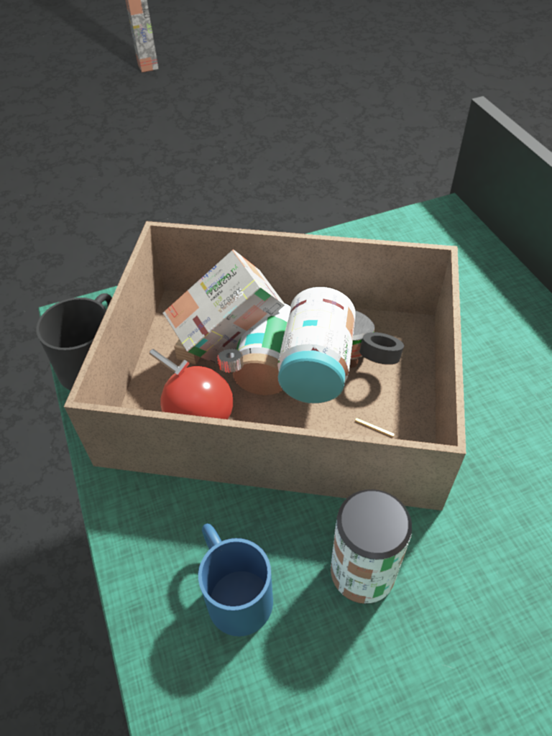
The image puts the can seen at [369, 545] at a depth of 533 mm.
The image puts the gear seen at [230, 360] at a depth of 714 mm.
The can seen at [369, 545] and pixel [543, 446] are 311 mm apart.
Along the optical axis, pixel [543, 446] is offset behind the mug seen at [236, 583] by 97 mm.
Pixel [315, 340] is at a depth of 651 mm.
